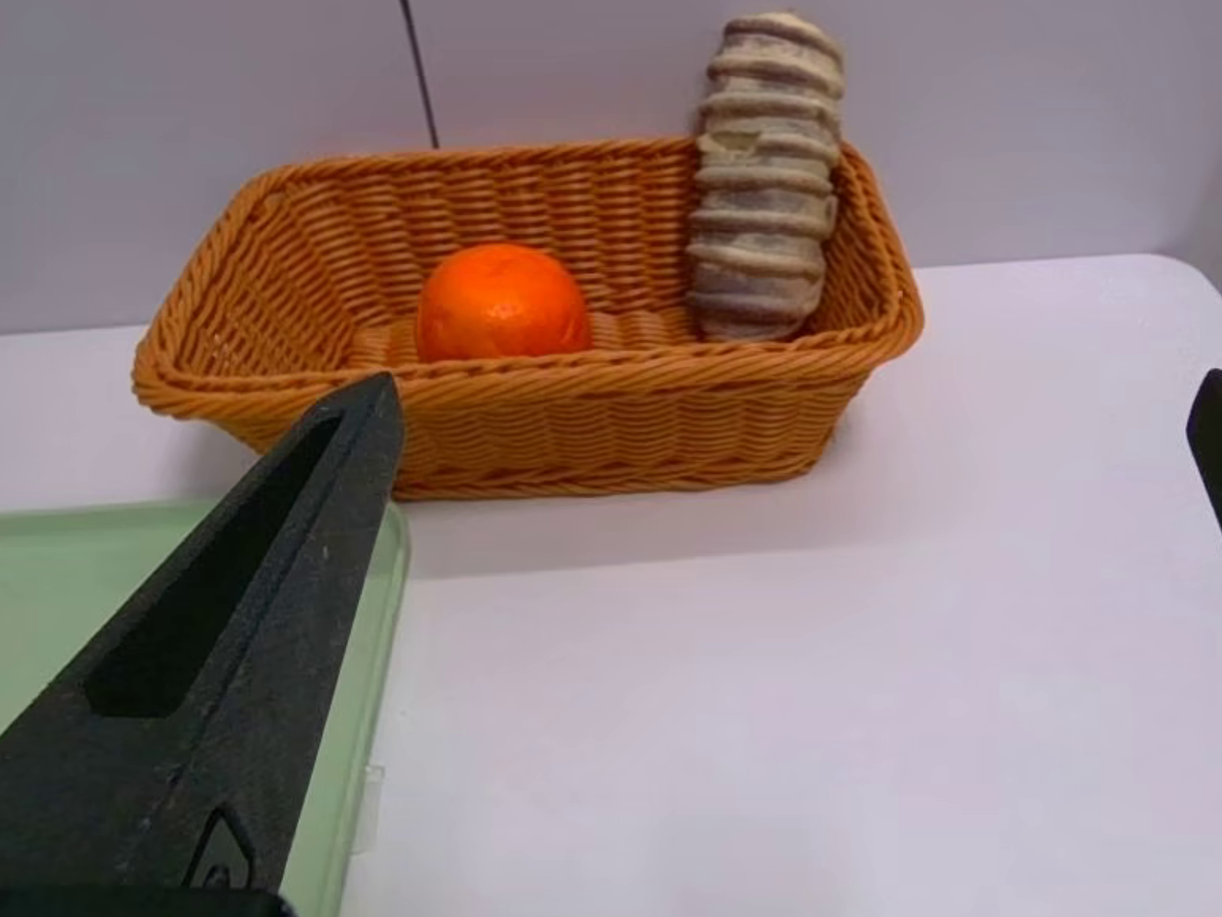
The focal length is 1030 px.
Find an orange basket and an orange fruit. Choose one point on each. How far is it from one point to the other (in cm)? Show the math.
Orange basket: at (656, 413), depth ≈ 38.8 cm
Orange fruit: at (501, 298), depth ≈ 41.0 cm
Offset in the image plane ≈ 7.9 cm
Depth offset = 41.0 − 38.8 = 2.2 cm
Distance = √(offset in the image plane² + depth offset²) = √(7.9² + 2.2²) = 8.2 cm
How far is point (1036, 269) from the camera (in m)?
0.568
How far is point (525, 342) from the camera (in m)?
0.408
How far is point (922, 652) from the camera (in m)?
0.368
